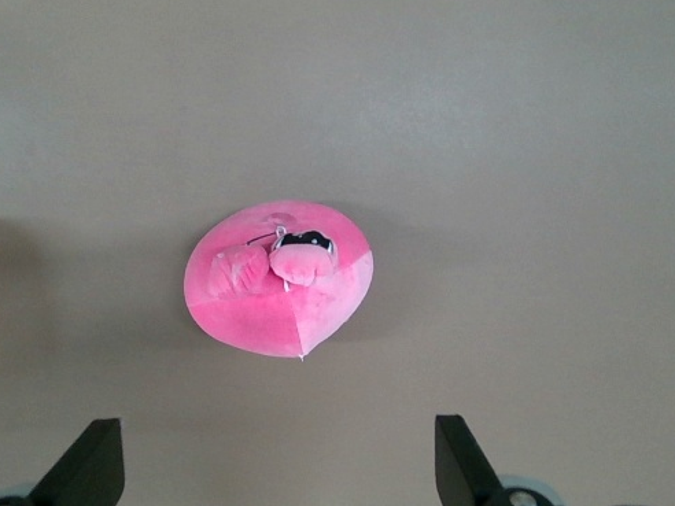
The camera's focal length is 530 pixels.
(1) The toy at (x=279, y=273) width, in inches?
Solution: Around 6.9 inches
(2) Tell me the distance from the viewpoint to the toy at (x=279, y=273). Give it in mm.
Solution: Around 438 millimeters
